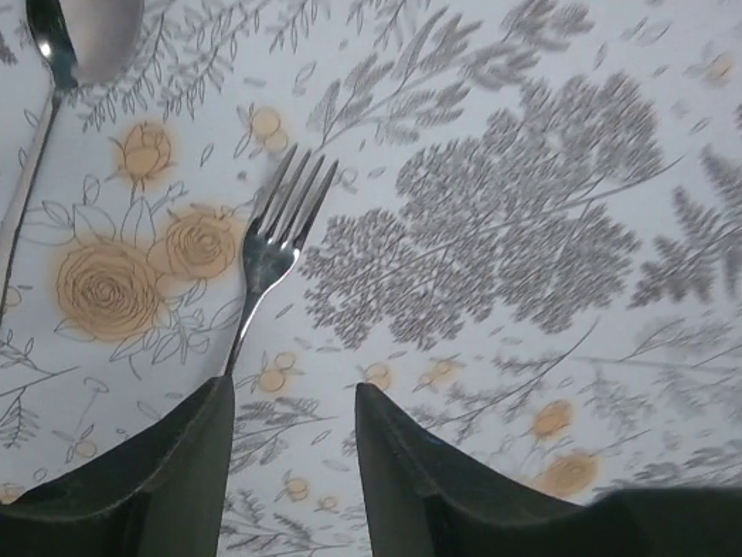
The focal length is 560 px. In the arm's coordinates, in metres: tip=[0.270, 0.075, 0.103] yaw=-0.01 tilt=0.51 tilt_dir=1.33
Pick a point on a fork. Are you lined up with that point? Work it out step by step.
Fork: pixel (282, 221)
Where the gripper would land: (270, 293)
Gap right in the image ~ 0.006 m
Gap up in the image ~ 0.029 m
Image right, in the arm's axes = (cos(yaw), sin(yaw)) = (cos(-0.01), sin(-0.01)) = (1.000, -0.010)
Image up, in the arm's axes = (-sin(yaw), cos(yaw)) = (0.010, 1.000)
Move = gap right * image right + gap up * image up = 0.006 * (1.000, -0.010) + 0.029 * (0.010, 1.000) = (0.006, 0.029) m
Target = tip + move = (0.270, 0.075) + (0.006, 0.029) = (0.276, 0.104) m
Length of the move = sqrt(0.006**2 + 0.029**2) = 0.030 m
Lined up (within 0.02 m)? 0.030 >= 0.02, so no
